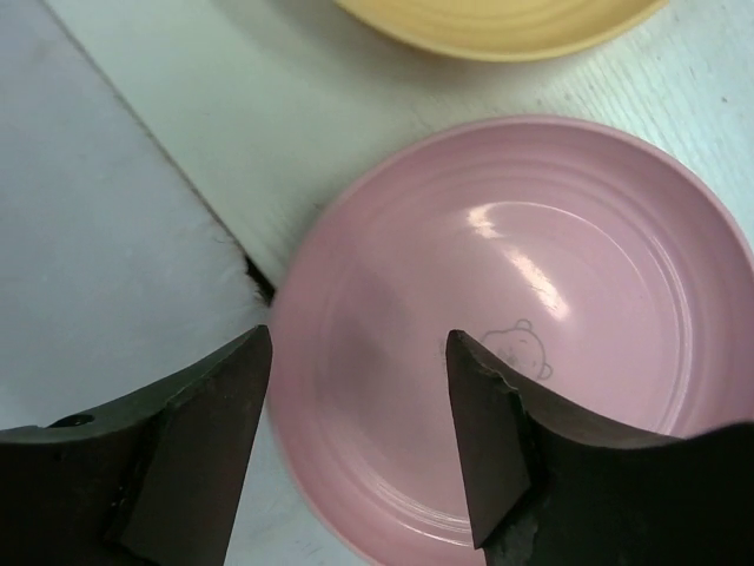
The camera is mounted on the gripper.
The lateral shift required before the jaws line up with the pink plate at (530, 354) is 7.3 centimetres to the right.
The gripper's remaining advance to be level with the pink plate at (530, 354) is 2.4 centimetres.
